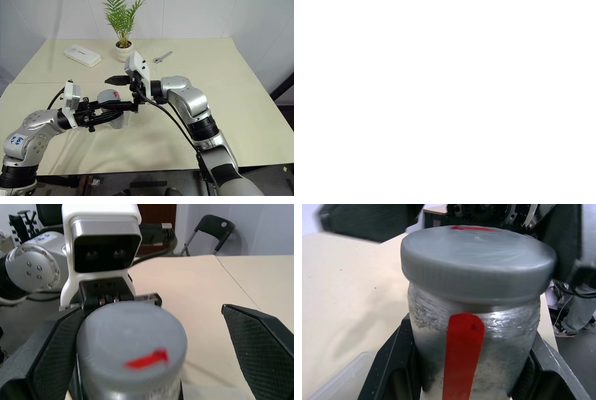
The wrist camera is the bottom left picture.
What's the minimum gripper opening that fits around the grey lid @ <132, 339>? A rough figure will do. 46 mm
